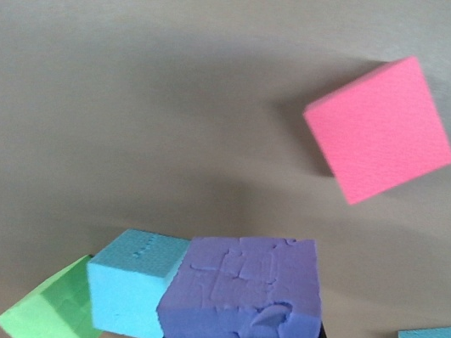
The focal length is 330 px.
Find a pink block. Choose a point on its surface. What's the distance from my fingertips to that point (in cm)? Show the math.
Where the fingertips would meet: pixel (248, 324), depth ≈ 16.4 cm
Pink block: pixel (379, 132), depth ≈ 17.4 cm
Ahead = object depth - fingertip depth = 17.4 - 16.4 = 1.0 cm
Right of the fingertips ≈ 6.8 cm
Down from the fingertips ≈ -9.9 cm
Distance = √(ahead² + right² + down²) = √(1.0² + 6.8² + (-9.9)²) = 12.1 cm
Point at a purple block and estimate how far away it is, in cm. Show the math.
Pixel: (239, 310)
Edge pixels: (160, 322), (320, 322)
Apparent span = 320 - 160 = 160 px
Actual span ≈ 5.9 cm
Depth = focal length · actual span / apparent span = 330 · 5.9 / 160 = 12.2 cm
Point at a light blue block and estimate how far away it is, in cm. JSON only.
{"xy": [131, 273], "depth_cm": 23.3}
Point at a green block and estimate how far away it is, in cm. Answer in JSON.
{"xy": [48, 323], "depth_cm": 26.0}
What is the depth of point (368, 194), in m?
0.19
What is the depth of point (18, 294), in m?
0.33
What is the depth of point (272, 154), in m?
0.24
